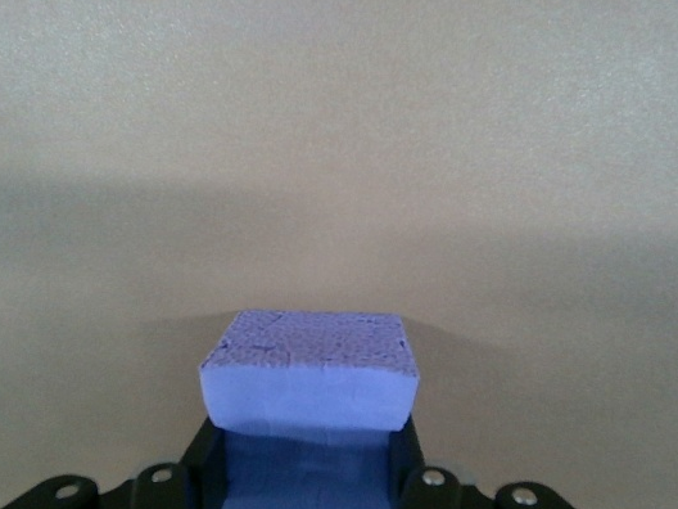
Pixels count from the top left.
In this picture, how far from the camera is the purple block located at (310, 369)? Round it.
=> 13 cm from the camera.
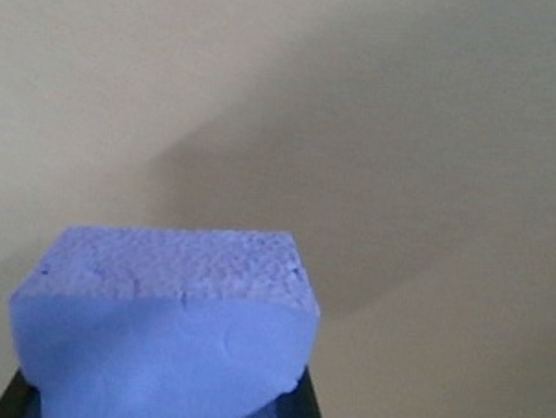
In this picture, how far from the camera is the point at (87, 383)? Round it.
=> 13 cm from the camera.
